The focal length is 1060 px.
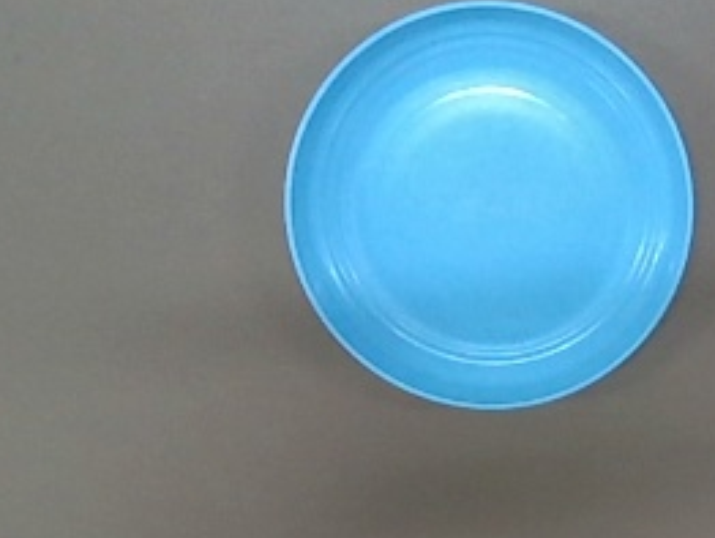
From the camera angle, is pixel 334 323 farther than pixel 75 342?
No

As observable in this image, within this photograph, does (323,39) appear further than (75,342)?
No

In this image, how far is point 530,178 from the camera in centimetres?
52.5

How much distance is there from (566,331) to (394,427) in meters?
0.11

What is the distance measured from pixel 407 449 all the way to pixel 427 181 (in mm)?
145

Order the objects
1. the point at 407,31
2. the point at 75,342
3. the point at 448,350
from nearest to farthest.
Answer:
the point at 407,31 < the point at 448,350 < the point at 75,342

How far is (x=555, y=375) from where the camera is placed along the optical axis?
529 mm

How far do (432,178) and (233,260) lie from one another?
0.369 ft

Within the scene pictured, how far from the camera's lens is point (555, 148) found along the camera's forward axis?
52.0cm

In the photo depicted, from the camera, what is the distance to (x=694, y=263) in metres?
0.53

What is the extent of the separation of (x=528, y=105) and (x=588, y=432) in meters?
0.17

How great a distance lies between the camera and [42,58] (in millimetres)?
560

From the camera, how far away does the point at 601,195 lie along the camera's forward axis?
520 mm

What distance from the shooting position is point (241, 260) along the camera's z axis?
0.56 meters

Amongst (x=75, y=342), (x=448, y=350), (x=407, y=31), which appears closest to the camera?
(x=407, y=31)

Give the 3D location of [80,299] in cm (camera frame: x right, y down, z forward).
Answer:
(-14.1, 1.7, 58.2)

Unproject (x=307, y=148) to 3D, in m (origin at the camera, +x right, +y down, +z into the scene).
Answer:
(-0.022, -0.056, 0.526)

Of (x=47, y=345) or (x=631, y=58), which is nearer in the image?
(x=631, y=58)

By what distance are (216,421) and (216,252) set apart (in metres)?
0.09

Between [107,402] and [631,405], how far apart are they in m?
0.28

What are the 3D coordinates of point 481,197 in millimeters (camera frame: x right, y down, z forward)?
(63, -35, 531)

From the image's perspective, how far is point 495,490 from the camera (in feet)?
1.86

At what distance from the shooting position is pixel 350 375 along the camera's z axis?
0.57 m
